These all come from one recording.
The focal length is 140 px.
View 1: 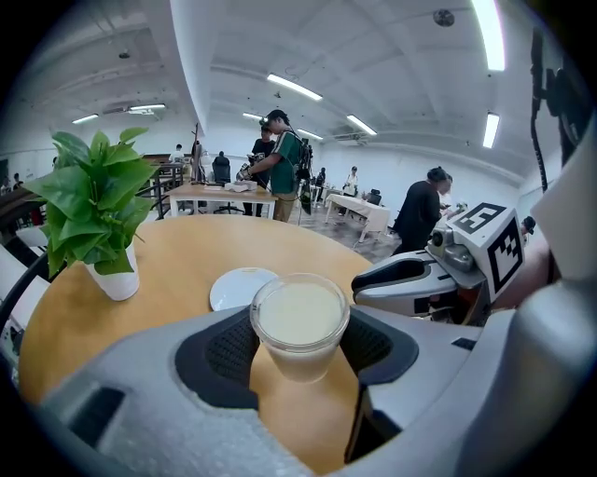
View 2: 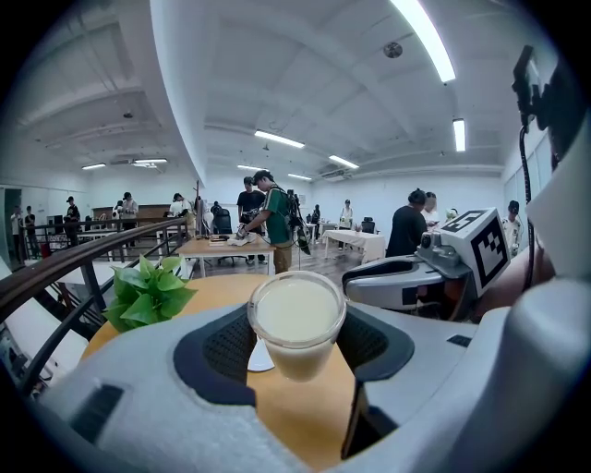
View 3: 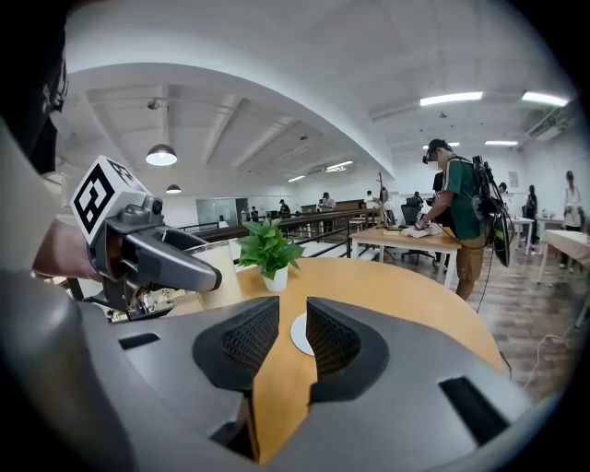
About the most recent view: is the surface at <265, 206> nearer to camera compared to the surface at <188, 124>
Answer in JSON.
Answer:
{"estimate": false}
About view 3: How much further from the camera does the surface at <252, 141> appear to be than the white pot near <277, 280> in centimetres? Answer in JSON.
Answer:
{"estimate_cm": 373.4}
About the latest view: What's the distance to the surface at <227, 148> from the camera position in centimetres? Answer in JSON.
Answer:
{"estimate_cm": 442.7}
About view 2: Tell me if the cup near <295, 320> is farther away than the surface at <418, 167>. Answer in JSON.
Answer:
{"estimate": false}
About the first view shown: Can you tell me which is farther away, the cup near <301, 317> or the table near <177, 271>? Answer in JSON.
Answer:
{"estimate": "table"}
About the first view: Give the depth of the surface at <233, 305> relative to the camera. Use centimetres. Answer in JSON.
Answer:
{"estimate_cm": 22.9}
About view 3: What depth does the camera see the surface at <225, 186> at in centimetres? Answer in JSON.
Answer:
{"estimate_cm": 601.7}
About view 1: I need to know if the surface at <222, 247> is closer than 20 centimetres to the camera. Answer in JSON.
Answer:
{"estimate": false}
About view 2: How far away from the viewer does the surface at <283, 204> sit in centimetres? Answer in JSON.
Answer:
{"estimate_cm": 148.2}
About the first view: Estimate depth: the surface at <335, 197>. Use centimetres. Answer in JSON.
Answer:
{"estimate_cm": 326.0}
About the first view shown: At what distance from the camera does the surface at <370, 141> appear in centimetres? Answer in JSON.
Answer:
{"estimate_cm": 436.7}
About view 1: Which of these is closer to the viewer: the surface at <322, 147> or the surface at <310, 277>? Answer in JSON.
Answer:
{"estimate": "surface at <310, 277>"}
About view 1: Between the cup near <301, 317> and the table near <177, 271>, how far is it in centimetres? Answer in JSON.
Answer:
{"estimate_cm": 34.7}
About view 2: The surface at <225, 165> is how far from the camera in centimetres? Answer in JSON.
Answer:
{"estimate_cm": 540.6}
